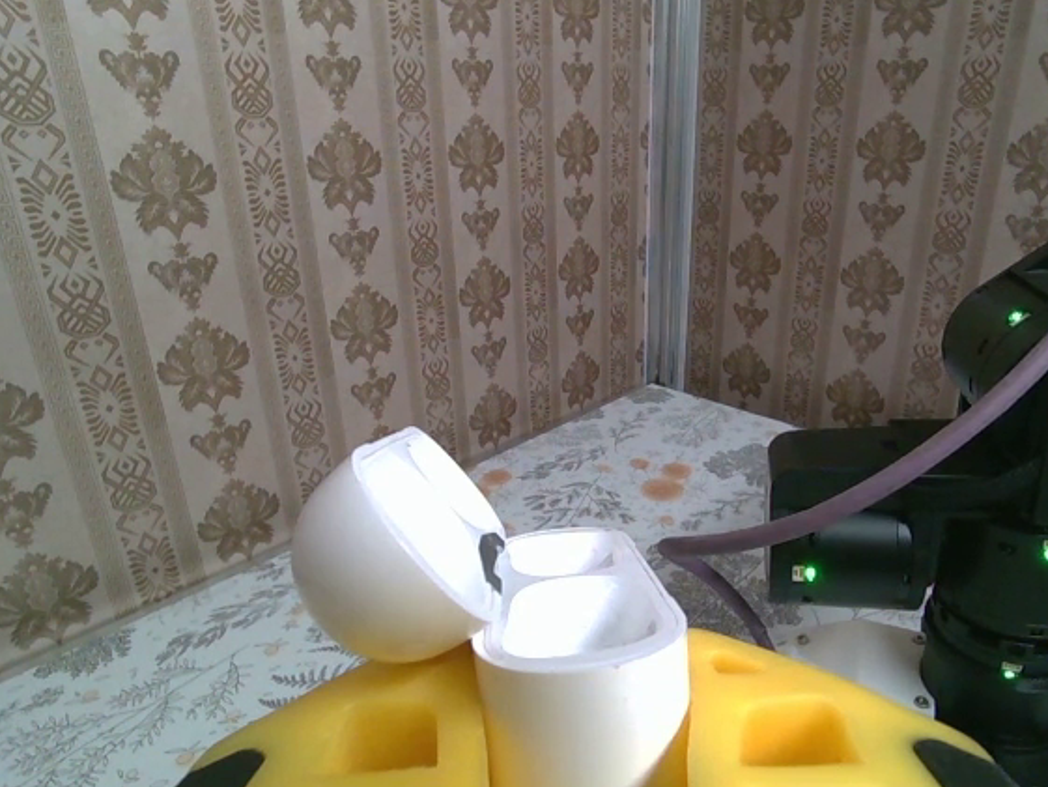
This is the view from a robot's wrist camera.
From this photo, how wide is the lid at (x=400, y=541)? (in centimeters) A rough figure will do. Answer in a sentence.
The real-world width of the lid at (x=400, y=541) is close to 2 cm.
